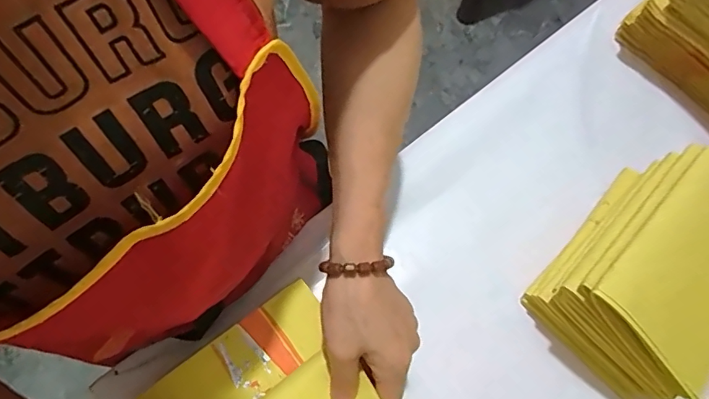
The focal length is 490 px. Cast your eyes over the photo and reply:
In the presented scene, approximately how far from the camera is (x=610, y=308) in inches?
13.79

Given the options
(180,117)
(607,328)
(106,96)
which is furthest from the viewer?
(607,328)

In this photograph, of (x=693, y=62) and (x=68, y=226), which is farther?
(x=693, y=62)

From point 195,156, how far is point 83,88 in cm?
5.5

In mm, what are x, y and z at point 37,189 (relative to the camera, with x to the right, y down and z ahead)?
(-121, -4, 181)

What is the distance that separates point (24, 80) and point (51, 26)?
0.021 meters

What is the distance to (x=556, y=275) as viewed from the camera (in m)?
0.418

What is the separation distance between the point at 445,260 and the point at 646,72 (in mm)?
403

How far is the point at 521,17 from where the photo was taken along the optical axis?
5.620 feet

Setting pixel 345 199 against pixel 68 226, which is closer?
pixel 68 226

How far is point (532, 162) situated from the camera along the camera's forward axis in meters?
0.734

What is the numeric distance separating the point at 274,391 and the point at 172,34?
0.855 feet

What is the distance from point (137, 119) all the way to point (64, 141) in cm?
2.8

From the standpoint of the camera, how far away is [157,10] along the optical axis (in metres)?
0.171

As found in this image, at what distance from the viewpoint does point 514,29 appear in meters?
1.728

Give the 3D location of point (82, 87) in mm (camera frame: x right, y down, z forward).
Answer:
(-98, -40, 172)

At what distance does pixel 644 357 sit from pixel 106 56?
1.282 feet

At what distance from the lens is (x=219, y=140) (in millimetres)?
219

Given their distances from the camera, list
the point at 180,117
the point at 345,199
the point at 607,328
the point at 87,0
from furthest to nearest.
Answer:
the point at 607,328 → the point at 345,199 → the point at 180,117 → the point at 87,0

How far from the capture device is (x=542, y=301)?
42.6cm

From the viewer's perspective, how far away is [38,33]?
0.510 ft

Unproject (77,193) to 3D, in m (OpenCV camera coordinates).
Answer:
(-0.111, -0.002, 0.191)

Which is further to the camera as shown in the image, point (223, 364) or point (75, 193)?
point (223, 364)
